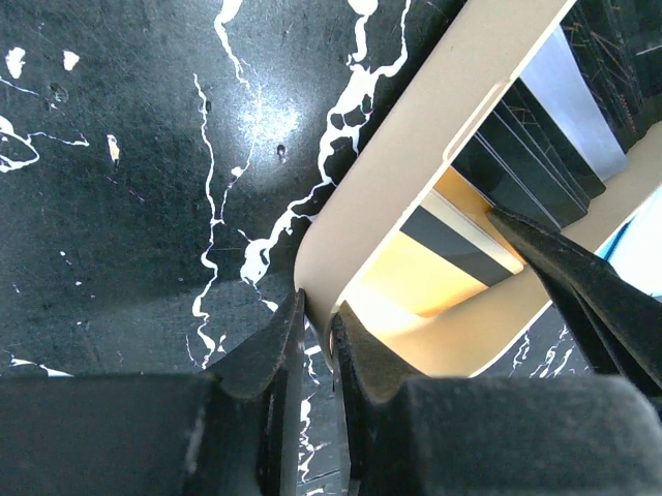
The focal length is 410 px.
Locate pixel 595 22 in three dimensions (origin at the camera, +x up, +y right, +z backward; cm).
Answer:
(7.6, 9.1, -13.4)

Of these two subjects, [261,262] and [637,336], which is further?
[261,262]

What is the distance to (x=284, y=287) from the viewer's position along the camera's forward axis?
170mm

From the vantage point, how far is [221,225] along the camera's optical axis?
5.64 inches

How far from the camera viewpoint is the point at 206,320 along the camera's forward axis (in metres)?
0.16

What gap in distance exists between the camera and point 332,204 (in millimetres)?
139

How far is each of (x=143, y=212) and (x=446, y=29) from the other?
0.12 m

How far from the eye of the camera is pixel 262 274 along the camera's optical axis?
16.2 centimetres

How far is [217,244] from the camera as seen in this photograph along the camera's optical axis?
0.15m

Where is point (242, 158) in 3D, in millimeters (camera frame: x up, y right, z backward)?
(30, -27, -133)

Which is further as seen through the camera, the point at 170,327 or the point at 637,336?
the point at 170,327

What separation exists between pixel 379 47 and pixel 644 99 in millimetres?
112

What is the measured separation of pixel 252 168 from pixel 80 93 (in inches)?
2.07

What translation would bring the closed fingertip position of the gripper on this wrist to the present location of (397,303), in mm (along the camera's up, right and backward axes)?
(-4, 34, -29)

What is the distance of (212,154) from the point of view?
0.422ft

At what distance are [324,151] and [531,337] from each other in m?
0.22

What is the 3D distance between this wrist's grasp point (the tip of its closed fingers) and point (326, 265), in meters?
0.02

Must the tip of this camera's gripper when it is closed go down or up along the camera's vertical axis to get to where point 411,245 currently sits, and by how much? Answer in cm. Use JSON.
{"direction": "up", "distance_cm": 2.1}

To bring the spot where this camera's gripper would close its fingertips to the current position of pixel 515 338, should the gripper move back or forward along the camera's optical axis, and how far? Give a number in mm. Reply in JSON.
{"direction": "forward", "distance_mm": 21}

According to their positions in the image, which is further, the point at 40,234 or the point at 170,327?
the point at 170,327

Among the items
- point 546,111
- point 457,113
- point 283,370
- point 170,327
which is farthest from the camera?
point 170,327

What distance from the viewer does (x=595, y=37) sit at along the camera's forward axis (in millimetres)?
136

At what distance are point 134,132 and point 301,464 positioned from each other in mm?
223

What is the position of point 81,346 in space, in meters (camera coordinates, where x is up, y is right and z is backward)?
(-0.035, -0.090, -0.148)

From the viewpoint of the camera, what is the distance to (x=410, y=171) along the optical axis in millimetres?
117

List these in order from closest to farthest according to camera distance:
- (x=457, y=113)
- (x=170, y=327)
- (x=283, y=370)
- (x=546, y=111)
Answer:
(x=283, y=370) → (x=457, y=113) → (x=546, y=111) → (x=170, y=327)

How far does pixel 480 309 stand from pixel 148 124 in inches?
6.04
